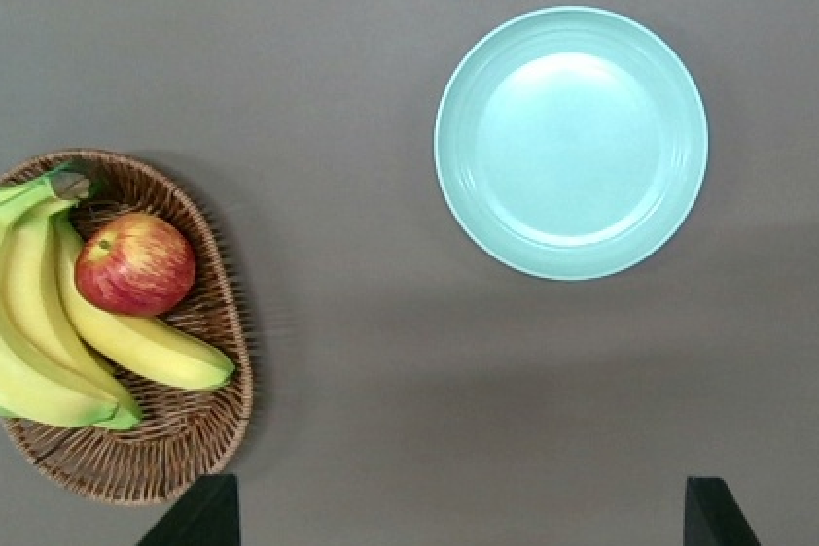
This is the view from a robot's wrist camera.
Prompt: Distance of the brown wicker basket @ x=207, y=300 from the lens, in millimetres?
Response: 585 millimetres

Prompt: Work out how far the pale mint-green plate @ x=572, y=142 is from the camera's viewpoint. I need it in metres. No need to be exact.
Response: 0.56 metres

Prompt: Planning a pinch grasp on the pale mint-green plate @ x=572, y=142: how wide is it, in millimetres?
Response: 198 millimetres

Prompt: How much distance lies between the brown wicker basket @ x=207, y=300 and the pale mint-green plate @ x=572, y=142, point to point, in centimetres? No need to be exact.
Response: 31 centimetres

